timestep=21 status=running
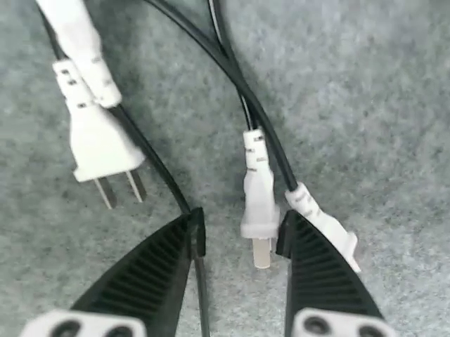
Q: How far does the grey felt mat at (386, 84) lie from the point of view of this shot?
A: ~4.9 inches
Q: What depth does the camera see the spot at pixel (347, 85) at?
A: ~4.9 inches
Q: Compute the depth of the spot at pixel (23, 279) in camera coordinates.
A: ~5.8 inches
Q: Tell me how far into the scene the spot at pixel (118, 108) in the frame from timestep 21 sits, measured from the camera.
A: ~4.5 inches
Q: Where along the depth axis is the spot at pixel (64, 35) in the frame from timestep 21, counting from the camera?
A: ~3.7 inches
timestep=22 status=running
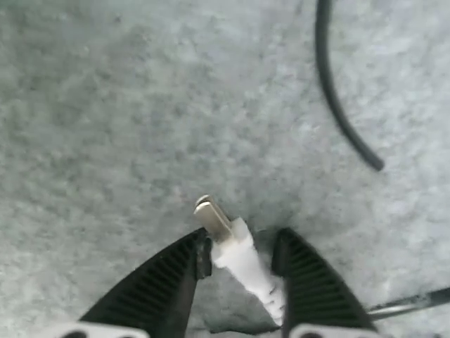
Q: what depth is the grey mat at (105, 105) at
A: ~4.2 inches
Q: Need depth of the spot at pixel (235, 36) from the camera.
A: ~3.8 inches
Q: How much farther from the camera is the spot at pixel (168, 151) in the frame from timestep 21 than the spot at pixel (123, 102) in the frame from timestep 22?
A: 0.9 inches
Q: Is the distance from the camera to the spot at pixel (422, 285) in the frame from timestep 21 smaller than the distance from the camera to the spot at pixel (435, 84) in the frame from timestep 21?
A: no
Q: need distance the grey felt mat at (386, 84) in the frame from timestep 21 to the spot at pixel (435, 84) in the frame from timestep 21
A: ~0.8 inches
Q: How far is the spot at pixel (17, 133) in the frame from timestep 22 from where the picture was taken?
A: ~4.4 inches
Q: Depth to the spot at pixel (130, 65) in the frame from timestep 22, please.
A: ~4.0 inches
